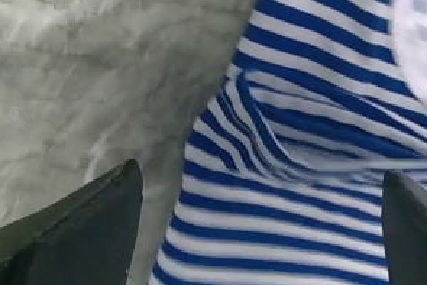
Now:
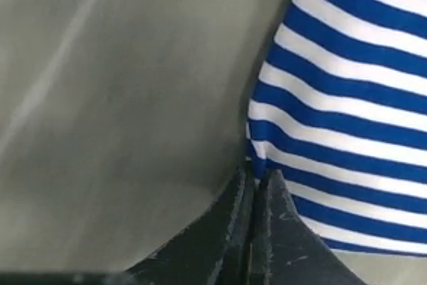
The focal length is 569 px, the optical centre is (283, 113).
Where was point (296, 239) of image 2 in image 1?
on the gripper
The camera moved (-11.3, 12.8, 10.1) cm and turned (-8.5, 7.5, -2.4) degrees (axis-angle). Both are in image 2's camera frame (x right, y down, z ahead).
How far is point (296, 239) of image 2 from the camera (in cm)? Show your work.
Same point in image 1: it moves with the camera, so can't triangulate
Depth ≈ 9.6 cm
